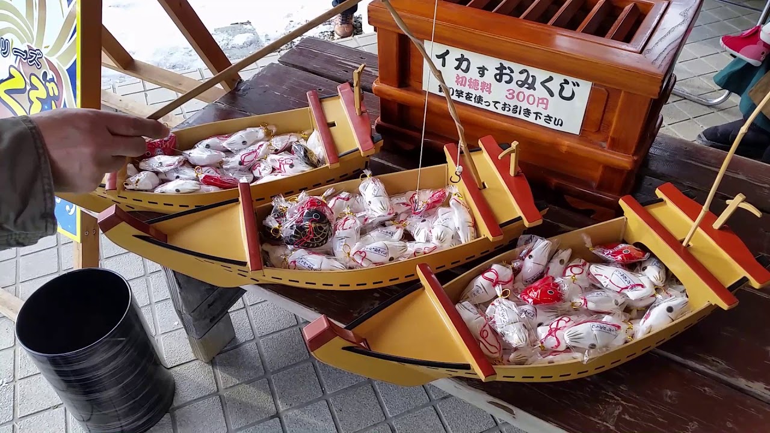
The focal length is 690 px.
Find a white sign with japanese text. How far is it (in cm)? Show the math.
Pixel: (509, 87)
Endpoints: (424, 62), (585, 110)
Size in pixels = √((585 - 424)² + (110 - 62)²) = 168 px
Physical size ≈ 27.6 cm
Depth = focal length · physical size / size in pixels = 690 · 27.6 / 168 = 113.4 cm
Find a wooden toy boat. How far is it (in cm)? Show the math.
Pixel: (237, 227)
Endpoints: (114, 242), (533, 202)
Size in pixels = √((533 - 114)² + (242 - 202)²) = 421 px
Physical size ≈ 65.3 cm
Depth = focal length · physical size / size in pixels = 690 · 65.3 / 421 = 107.0 cm
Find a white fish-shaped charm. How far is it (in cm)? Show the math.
Pixel: (622, 281)
Endpoints: (588, 268), (654, 293)
Size in pixels = √((654 - 588)² + (293 - 268)²) = 71 px
Physical size ≈ 10.2 cm
Depth = focal length · physical size / size in pixels = 690 · 10.2 / 71 = 99.1 cm
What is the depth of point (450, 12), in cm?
112.2
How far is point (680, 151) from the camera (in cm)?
136.2
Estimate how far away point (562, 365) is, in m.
0.927
